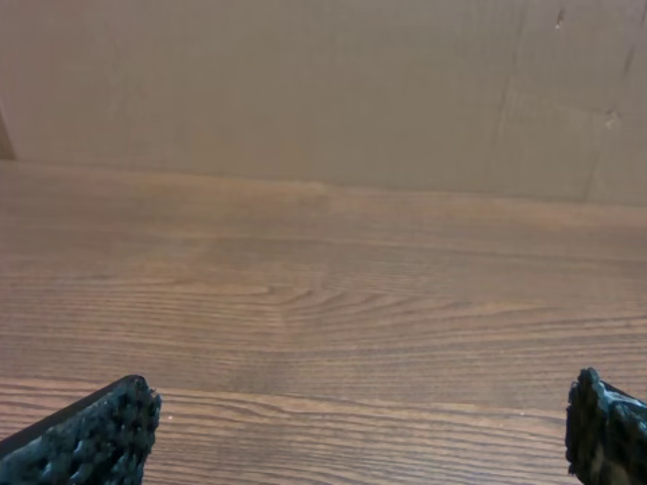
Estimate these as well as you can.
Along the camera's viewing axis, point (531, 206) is 0.569 metres out.
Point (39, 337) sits 0.353 metres from the camera.
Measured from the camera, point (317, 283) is 0.416 metres away.
